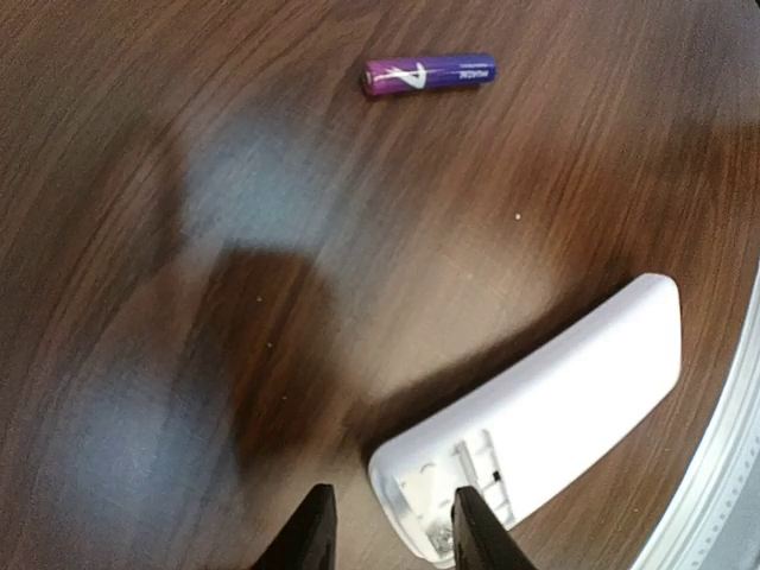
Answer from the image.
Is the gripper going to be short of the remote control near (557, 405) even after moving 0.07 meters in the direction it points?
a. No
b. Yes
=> a.
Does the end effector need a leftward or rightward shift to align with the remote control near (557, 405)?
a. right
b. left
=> a.
